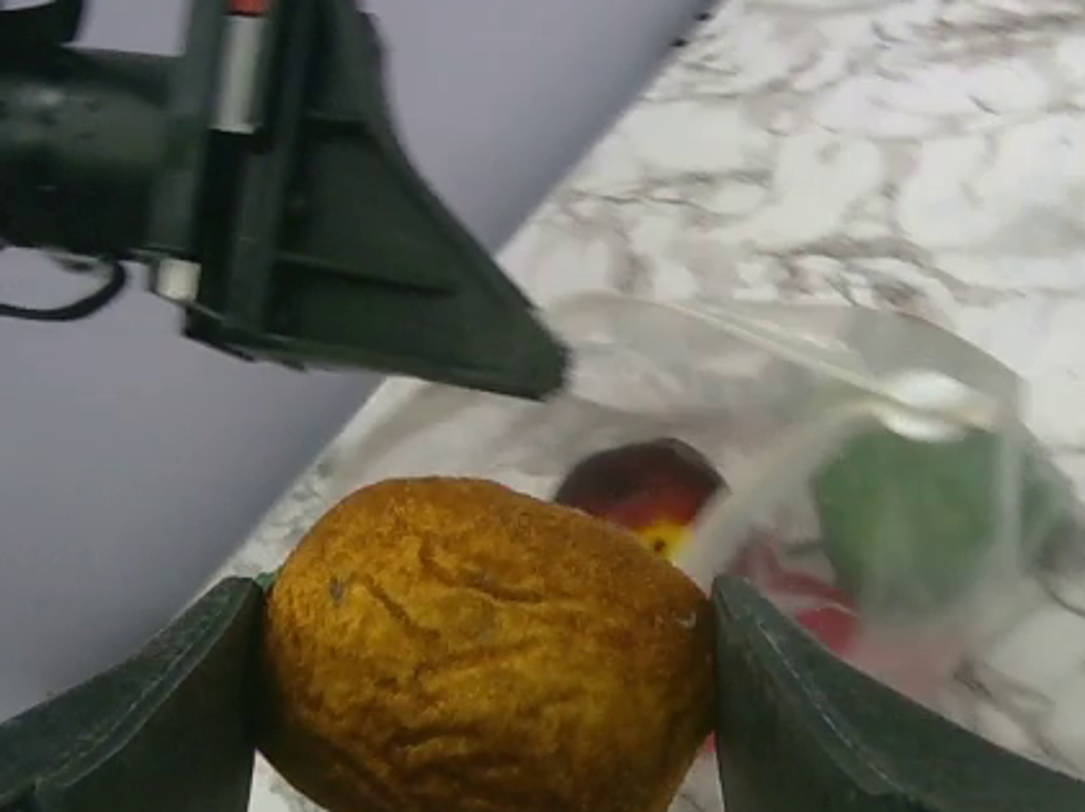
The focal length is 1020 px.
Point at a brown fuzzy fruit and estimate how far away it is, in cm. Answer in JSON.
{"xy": [493, 668], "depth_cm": 12.1}
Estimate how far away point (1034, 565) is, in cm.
40.6
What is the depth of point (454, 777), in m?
0.117
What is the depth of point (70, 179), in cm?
25.3
